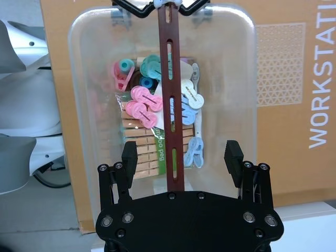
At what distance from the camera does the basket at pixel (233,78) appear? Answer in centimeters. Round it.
25 centimeters
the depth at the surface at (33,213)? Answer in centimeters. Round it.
91 centimeters
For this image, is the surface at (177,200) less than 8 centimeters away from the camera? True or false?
false
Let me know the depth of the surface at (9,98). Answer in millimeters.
461 millimeters
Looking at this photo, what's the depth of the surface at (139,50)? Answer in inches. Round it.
13 inches
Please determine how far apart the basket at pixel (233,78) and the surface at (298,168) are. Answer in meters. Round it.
0.30 meters
